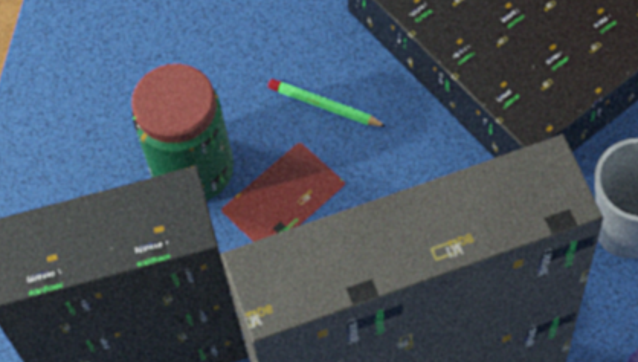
How far apart are the spot at pixel 293,147 and the spot at pixel 243,352 in real space, point to point?
about 0.181m
In the actual world, the pencil @ 322,103 is how far from the box @ 417,309?
about 0.385m
Does the pencil @ 322,103 sit beyond the 0.6m mark from the camera? Yes or no?
yes
Estimate how far from the lens the spot at pixel 293,147 is.
about 1.202m
Pick the farther one: the spot at pixel 273,255 or the spot at pixel 145,45.
the spot at pixel 145,45
